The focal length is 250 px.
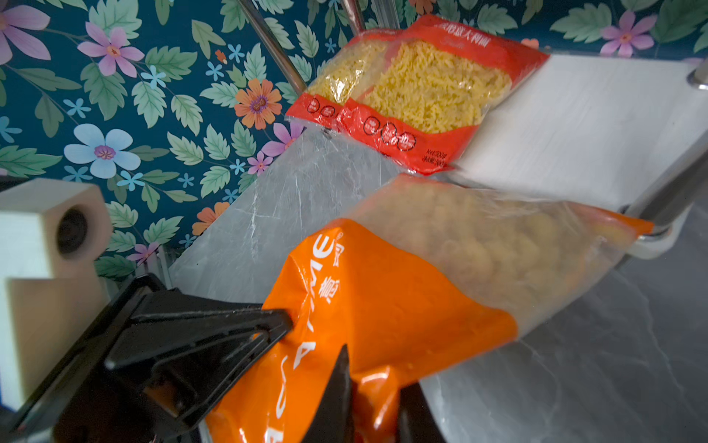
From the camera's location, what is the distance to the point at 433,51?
1.016 ft

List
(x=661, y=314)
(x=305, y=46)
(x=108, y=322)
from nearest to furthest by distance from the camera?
(x=108, y=322), (x=661, y=314), (x=305, y=46)

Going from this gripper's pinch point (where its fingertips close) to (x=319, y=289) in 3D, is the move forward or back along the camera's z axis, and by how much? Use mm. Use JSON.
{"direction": "forward", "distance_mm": 29}

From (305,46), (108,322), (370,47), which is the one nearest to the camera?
(108,322)

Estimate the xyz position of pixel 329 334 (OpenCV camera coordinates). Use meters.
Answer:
(-0.019, 0.050, 0.110)

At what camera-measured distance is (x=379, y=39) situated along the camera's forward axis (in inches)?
14.42

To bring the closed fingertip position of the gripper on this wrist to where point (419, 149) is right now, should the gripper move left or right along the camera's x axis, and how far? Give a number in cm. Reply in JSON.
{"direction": "right", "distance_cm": 5.3}

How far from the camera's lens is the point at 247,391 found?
6.21 inches

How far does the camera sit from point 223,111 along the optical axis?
0.510 meters

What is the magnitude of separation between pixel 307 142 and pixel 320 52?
221 millimetres

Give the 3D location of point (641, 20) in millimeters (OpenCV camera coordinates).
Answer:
(366, -247, 334)

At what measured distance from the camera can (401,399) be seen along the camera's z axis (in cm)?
6.2

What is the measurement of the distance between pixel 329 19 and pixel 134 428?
0.678 m

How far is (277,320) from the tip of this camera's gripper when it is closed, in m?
0.075

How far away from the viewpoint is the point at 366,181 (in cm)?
41.2

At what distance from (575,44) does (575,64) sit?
0.175 m

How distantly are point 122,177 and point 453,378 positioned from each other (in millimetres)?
616

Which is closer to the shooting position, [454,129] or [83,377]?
[83,377]

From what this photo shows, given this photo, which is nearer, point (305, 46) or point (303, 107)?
point (303, 107)

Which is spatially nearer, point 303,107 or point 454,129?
point 454,129

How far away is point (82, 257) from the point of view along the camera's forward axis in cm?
11.5

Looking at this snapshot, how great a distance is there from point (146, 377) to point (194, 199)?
1.704 ft

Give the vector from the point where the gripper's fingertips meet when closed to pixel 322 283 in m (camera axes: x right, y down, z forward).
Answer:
(-0.023, -0.019, 0.027)

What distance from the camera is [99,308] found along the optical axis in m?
0.137

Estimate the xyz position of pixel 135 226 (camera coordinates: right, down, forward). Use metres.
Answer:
(-0.475, 0.023, 0.498)

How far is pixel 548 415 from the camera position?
0.674ft

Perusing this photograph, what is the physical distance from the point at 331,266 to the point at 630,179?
0.857 feet
